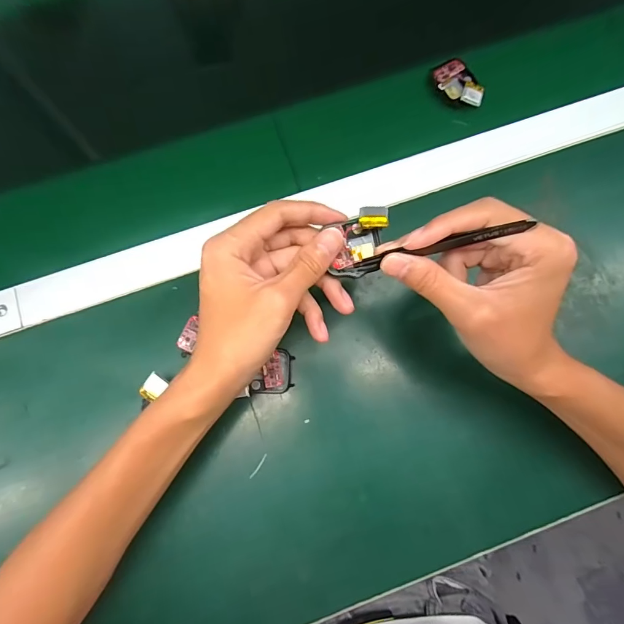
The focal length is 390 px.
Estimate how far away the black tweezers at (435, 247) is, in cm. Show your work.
Edges: (353, 267), (535, 221)
Actual size across the line of sight ~ 11.3 cm
Apparent size = sqrt((535 - 353)**2 + (267 - 221)**2) = 188 px
Distance from the camera = focal length * actual size / apparent size = 390 * 11.3 / 188 = 23.4 cm
